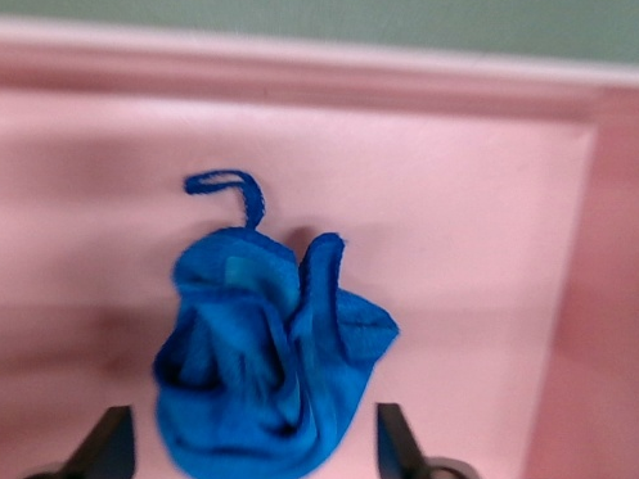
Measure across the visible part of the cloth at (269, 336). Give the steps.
True size ≈ 10.1 cm
Endpoints: (175, 321), (381, 356)
Apparent size = √((381 − 175)² + (356 − 321)²) = 209 px
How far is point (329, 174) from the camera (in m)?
0.232
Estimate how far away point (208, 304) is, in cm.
19.3
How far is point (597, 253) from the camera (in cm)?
23.5
